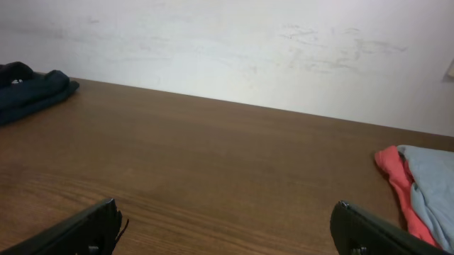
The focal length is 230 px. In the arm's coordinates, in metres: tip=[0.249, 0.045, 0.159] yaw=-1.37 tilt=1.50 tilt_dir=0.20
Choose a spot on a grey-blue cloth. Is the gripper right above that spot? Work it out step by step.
Grey-blue cloth: pixel (433, 185)
Going straight down, the gripper lands: below the picture
Error right in the picture ≈ 0.319 m
Error up in the picture ≈ 0.192 m
Picture right, in the arm's axes = (cos(yaw), sin(yaw)) = (cos(-1.37), sin(-1.37)) = (0.199, -0.980)
Picture up, in the arm's axes = (-sin(yaw), cos(yaw)) = (0.980, 0.199)
Move = error right × picture right + error up × picture up = 0.319 × (0.199, -0.980) + 0.192 × (0.980, 0.199) = (0.252, -0.274) m
Target = tip + move = (0.249, 0.045) + (0.252, -0.274) = (0.501, -0.229) m
Length of the move = √(0.252² + (-0.274)²) = 0.372 m
Lined up (within 0.02 m)? 0.372 ≥ 0.02, so no
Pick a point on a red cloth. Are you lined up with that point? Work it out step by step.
Red cloth: pixel (394, 173)
Going straight down, the gripper lands: below the picture
Error right in the picture ≈ 0.286 m
Error up in the picture ≈ 0.226 m
Picture right, in the arm's axes = (cos(yaw), sin(yaw)) = (cos(-1.37), sin(-1.37)) = (0.199, -0.980)
Picture up, in the arm's axes = (-sin(yaw), cos(yaw)) = (0.980, 0.199)
Move = error right × picture right + error up × picture up = 0.286 × (0.199, -0.980) + 0.226 × (0.980, 0.199) = (0.278, -0.235) m
Target = tip + move = (0.249, 0.045) + (0.278, -0.235) = (0.527, -0.190) m
Length of the move = √(0.278² + (-0.235)²) = 0.364 m
Lined up (within 0.02 m)? 0.364 ≥ 0.02, so no
